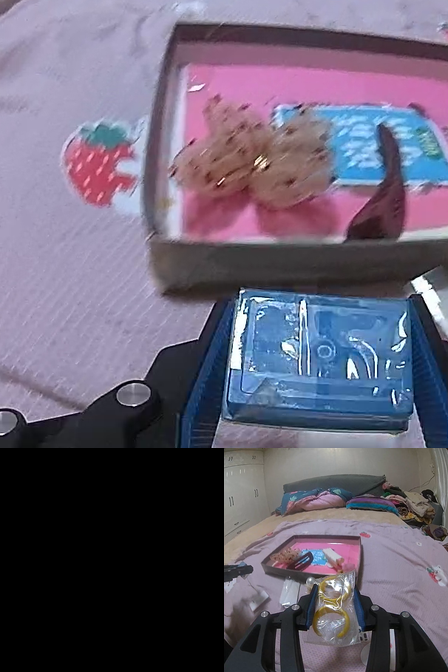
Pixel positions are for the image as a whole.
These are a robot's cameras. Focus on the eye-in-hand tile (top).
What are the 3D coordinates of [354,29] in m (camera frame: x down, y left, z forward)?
(-0.201, -0.128, 0.423)

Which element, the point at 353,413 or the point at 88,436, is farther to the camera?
the point at 353,413

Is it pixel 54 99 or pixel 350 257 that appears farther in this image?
pixel 54 99

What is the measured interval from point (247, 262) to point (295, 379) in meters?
0.113

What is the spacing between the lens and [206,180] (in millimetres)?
234

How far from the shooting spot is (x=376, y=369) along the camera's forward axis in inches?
3.63

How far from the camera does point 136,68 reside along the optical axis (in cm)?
34.7

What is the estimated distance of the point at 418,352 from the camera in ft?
0.296

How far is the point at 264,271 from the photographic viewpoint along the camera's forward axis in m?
0.210

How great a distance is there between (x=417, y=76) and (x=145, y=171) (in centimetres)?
28.7

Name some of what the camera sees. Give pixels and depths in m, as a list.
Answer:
- small blue plastic jewelry box (317, 368): 0.093 m
- dark maroon clip (380, 213): 0.221 m
- shallow grey tray (199, 272): 0.208 m

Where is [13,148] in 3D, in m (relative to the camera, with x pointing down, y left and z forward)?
(-0.047, 0.143, 0.279)

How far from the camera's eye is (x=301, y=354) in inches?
3.75

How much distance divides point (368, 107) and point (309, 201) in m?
0.120

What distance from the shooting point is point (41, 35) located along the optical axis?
1.158 ft

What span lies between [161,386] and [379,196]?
0.587 feet

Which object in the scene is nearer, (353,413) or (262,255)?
(353,413)

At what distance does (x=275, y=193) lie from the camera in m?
0.233
